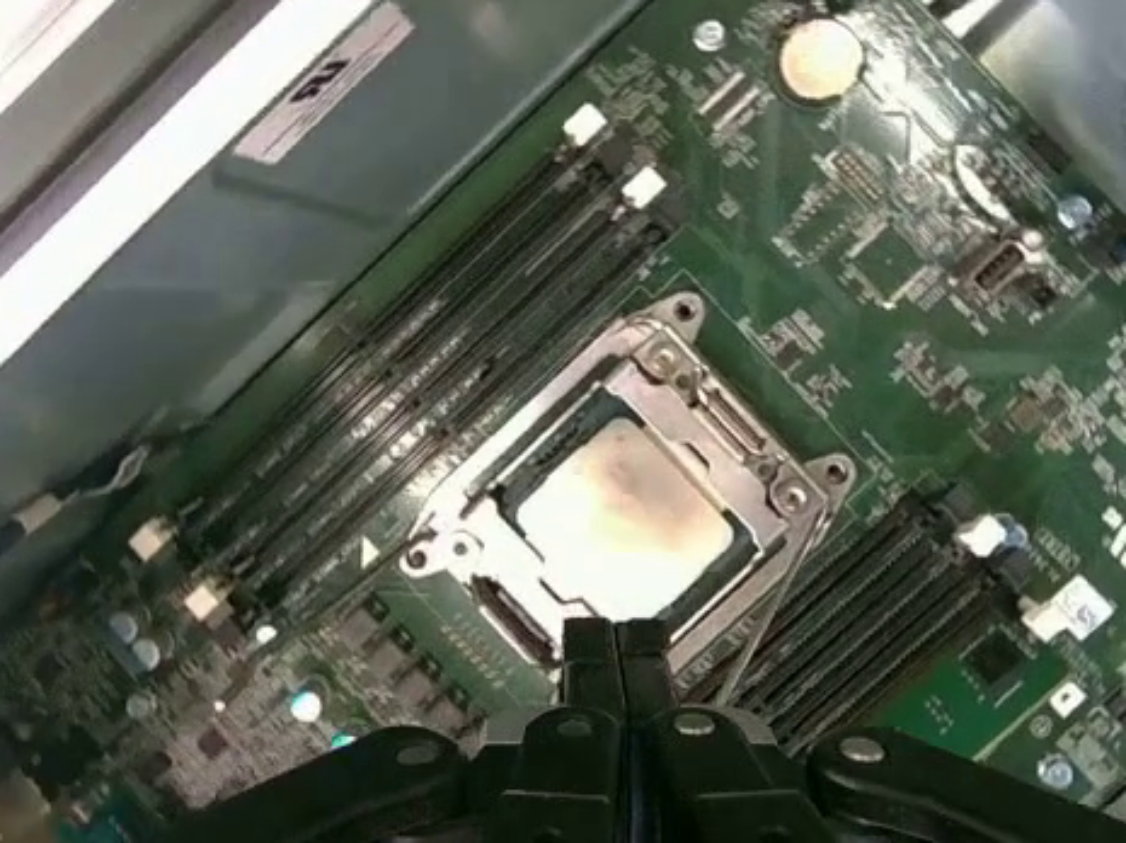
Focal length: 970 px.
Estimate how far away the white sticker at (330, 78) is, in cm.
13.7
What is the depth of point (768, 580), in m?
0.24
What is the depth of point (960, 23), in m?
0.25
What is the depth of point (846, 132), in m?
0.24
